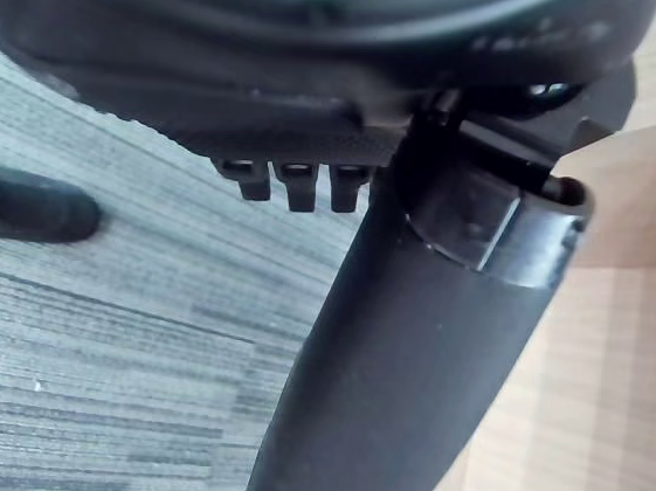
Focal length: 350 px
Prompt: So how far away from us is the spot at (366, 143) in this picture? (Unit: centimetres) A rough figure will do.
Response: ~7 cm

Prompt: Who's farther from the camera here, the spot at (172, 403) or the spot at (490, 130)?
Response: the spot at (172, 403)

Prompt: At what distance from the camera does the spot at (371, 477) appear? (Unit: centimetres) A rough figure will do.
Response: ~6 cm

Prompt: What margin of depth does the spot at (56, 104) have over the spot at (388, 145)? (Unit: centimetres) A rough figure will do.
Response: ~34 cm

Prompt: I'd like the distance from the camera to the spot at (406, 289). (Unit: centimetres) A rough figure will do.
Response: ~5 cm

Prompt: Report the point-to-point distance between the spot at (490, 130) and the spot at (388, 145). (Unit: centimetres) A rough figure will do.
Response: ~3 cm

